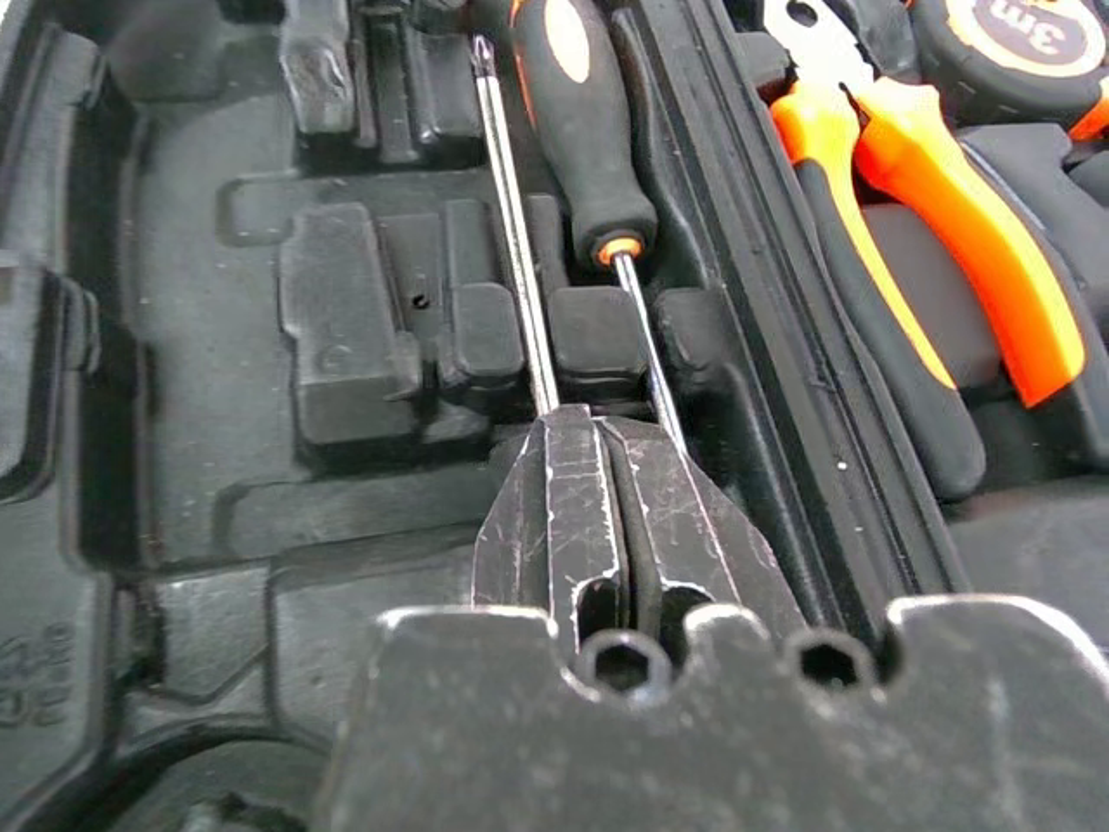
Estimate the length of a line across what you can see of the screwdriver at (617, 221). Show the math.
Real size ~ 1.8 cm
Edge pixels: (571, 234), (655, 212)
Size in the image = sqrt((655 - 571)**2 + (234 - 212)**2) = 87 px
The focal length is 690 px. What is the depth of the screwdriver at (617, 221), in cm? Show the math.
Depth = focal length * real size / size in the image = 690 * 1.8 / 87 = 14.3 cm
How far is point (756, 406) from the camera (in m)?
0.13
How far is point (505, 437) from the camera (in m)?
0.13
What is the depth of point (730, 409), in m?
0.13
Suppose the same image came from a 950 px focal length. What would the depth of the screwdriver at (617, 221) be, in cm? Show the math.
Depth = focal length * real size / size in the image = 950 * 1.8 / 87 = 19.7 cm
